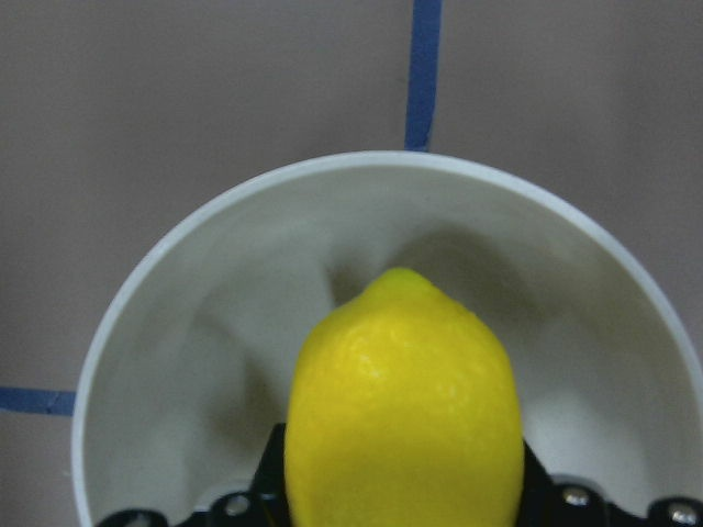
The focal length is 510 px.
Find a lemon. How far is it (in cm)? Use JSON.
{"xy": [401, 407], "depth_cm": 11.3}
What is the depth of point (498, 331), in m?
0.178
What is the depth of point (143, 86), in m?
0.188
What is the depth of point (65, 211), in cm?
19.4
